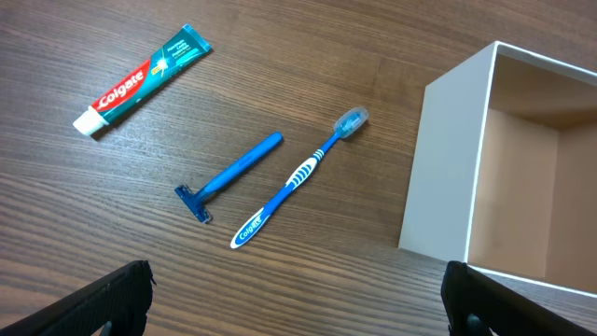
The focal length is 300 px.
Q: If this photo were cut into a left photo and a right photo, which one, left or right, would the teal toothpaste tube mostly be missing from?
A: right
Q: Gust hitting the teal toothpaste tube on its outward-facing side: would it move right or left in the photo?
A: right
